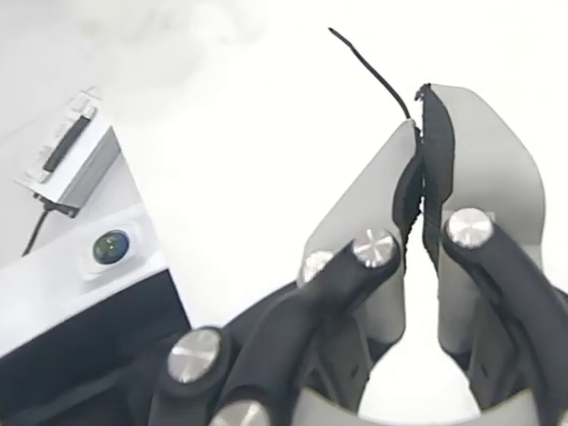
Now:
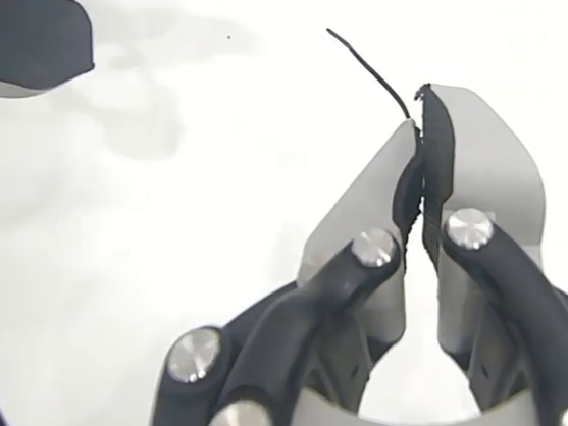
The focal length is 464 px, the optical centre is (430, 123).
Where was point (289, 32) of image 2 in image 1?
[386, 10]
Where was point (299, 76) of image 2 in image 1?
[397, 45]
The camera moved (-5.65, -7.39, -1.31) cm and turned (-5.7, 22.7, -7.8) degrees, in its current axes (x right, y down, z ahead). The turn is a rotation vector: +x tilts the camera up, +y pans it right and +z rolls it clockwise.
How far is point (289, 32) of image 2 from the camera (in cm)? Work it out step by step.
Same point in image 1: (386, 10)
Lens distortion: small
Without the rotation = (386, 10) rotated by (5.7, -22.7, 7.8) degrees = (201, -78)
Parallax in y = -78 − 32 = -110 px
Pixels from centre = -78 − 123 = -201 px
Depth = (focal length × move down − pixels from centre × move ahead) / parallax = (464 × (-7.39) − (-201) × (-1.31)) / (-110) = (-3428.96 − 263.31) / (-110) = -3692.27 / (-110) = 33.6 cm
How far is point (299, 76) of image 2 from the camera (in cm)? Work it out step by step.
Same point in image 1: (397, 45)
Lens distortion: small
Without the rotation = (397, 45) rotated by (5.7, -22.7, 7.8) degrees = (210, -34)
Parallax in y = -34 − 76 = -110 px
Pixels from centre = -34 − 123 = -157 px
Depth = (focal length × move down − pixels from centre × move ahead) / parallax = (464 × (-7.39) − (-157) × (-1.31)) / (-110) = (-3428.96 − 205.67) / (-110) = -3634.63 / (-110) = 33.0 cm
